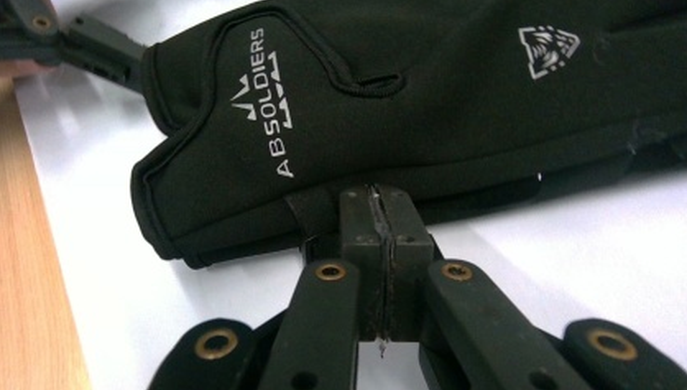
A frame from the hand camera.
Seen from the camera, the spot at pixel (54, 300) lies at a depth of 0.149 m.
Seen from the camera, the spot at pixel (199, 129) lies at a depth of 0.125 m.
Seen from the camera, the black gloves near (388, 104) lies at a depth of 0.113 m.
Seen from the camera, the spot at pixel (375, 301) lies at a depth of 0.079 m.
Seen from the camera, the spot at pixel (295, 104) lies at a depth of 0.118 m.
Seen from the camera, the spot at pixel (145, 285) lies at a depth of 0.141 m.
